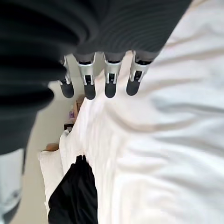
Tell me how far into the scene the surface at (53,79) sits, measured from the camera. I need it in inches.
2.4in.
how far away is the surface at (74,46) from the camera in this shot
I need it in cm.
6.6cm.
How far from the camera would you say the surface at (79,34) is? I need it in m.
0.063m.
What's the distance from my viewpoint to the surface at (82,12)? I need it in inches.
2.2in.
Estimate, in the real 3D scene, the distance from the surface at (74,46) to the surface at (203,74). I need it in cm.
16.6cm.
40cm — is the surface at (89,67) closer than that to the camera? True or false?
True.
